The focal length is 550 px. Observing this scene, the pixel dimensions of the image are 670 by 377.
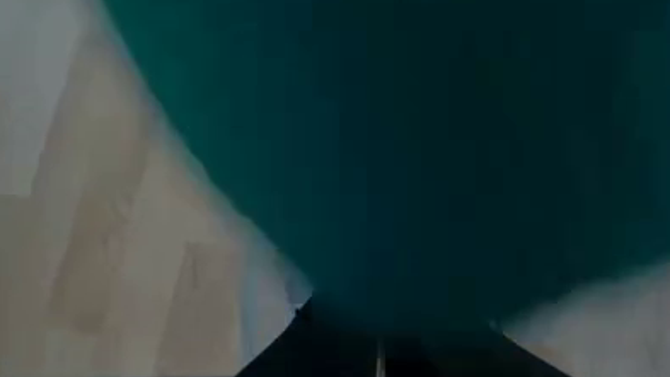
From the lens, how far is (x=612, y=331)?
27.2 centimetres

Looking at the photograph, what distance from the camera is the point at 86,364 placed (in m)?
0.326

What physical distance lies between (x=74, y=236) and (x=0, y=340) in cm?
7.9

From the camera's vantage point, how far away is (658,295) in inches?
10.69

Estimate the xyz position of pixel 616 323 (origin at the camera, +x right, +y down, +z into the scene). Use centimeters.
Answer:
(13.6, 6.5, 27.2)

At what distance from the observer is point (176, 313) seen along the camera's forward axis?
32.3cm

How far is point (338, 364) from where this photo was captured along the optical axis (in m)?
0.062

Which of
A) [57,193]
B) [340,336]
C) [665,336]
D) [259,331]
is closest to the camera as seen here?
[340,336]

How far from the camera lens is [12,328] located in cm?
34.3

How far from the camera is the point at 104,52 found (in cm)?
39.1

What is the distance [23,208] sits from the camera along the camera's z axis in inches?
14.47

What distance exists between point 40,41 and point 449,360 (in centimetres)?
43.8

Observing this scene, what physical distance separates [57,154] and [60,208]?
0.134 ft

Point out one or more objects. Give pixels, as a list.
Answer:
- teal cloth [379,301]

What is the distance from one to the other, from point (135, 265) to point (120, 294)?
2.0cm

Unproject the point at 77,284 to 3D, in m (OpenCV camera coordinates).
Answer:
(-0.163, 0.060, 0.343)

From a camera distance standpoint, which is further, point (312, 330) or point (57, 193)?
point (57, 193)

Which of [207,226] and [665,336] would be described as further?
[207,226]
